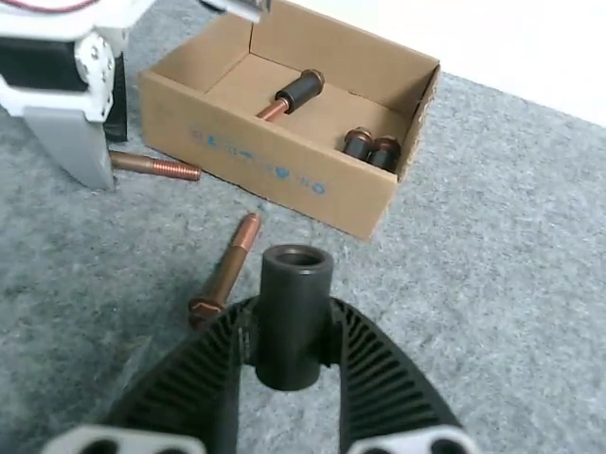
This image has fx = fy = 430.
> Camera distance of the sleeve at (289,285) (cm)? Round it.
I'd say 11 centimeters.
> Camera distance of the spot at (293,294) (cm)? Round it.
I'd say 11 centimeters.
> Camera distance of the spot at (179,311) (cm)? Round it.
I'd say 20 centimeters.
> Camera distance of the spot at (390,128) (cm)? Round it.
I'd say 33 centimeters.
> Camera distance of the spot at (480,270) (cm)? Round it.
I'd say 26 centimeters.
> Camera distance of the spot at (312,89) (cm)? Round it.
I'd say 32 centimeters.
